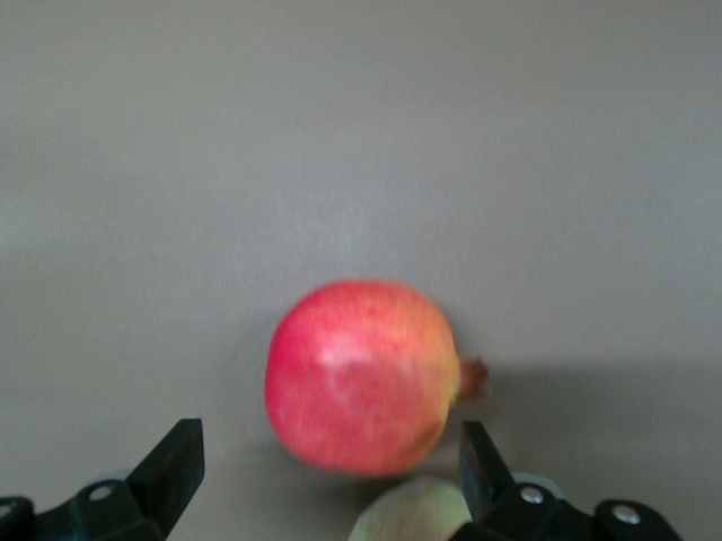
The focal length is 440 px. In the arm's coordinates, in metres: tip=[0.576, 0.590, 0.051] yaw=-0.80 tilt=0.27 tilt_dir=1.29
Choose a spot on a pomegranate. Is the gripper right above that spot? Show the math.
Pomegranate: at (367, 374)
Where the gripper would land: (335, 431)
Gap right in the image: about 0.014 m
Gap up in the image: about 0.021 m
Image right, in the arm's axes = (cos(yaw), sin(yaw)) = (cos(-0.80), sin(-0.80)) = (0.697, -0.717)
Image up, in the arm's axes = (-sin(yaw), cos(yaw)) = (0.717, 0.697)
Move = gap right * image right + gap up * image up = 0.014 * (0.697, -0.717) + 0.021 * (0.717, 0.697) = (0.025, 0.005) m
New position = tip + move = (0.576, 0.590) + (0.025, 0.005) = (0.601, 0.595) m
Length of the move = sqrt(0.025^2 + 0.005^2) = 0.025 m
Lined up (within 0.02 m)? 0.025 >= 0.02, so no
